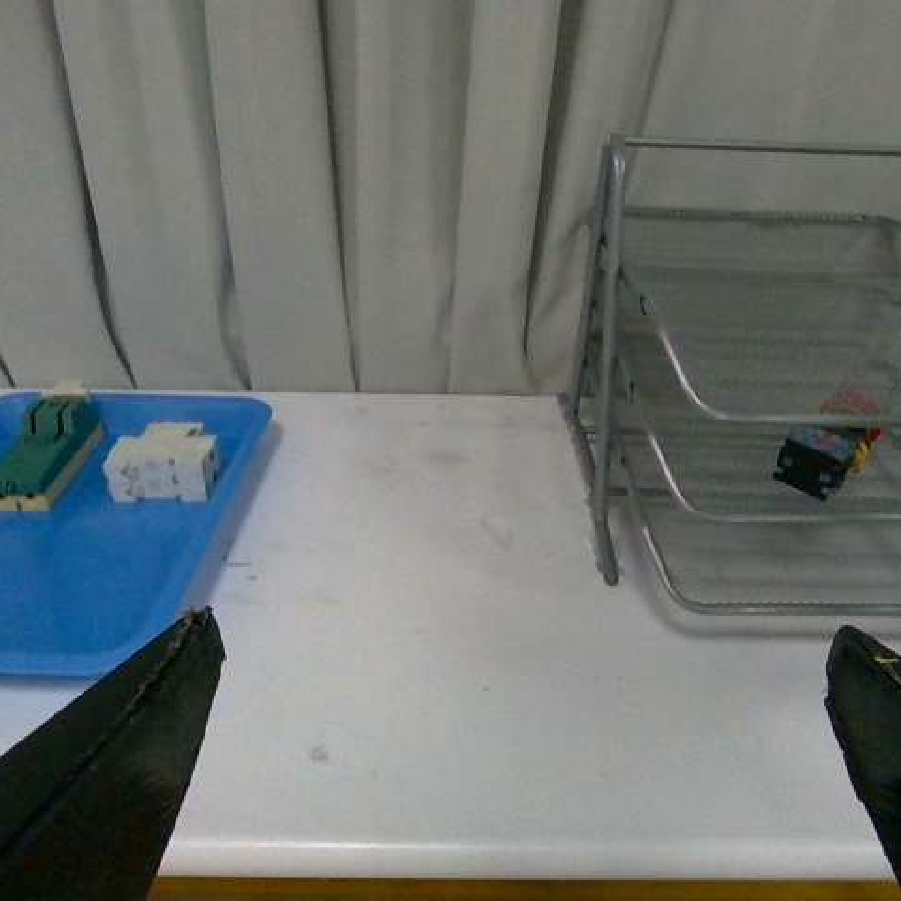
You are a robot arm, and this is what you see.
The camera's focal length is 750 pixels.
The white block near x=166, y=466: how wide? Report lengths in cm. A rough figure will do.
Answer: approx. 8 centimetres
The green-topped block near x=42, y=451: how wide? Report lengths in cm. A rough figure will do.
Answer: approx. 6 centimetres
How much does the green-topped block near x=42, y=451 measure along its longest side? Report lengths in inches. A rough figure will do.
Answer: approx. 5 inches
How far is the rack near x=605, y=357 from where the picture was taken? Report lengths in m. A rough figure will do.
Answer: approx. 0.51 metres
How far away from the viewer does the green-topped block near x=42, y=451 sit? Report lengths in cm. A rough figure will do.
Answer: approx. 58 centimetres
